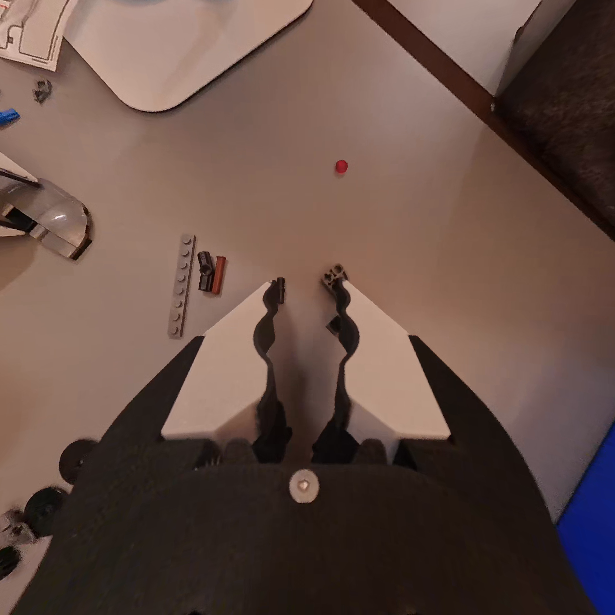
Q1. Which has the lower depth value, the point at <455, 205> or the point at <397, 347>?
A1. the point at <397, 347>

Q2. Between the point at <397, 347> and the point at <14, 72>, how far is it? A rough figure will do. Spell it out.
A2. thirty-one centimetres

Q3. What is the direct line distance between the point at <455, 205> and the point at <85, 260>? A rough figure will do. Spell it out.
A3. twenty-four centimetres

Q4. At what distance from the camera does the point at <85, 260> appear? A rough figure will do. Spell it out.
A4. sixteen centimetres

Q5. Report the point-to-point distance between the point at <303, 306> and the point at <444, 160>. A rough figure will do. Spell it out.
A5. fourteen centimetres

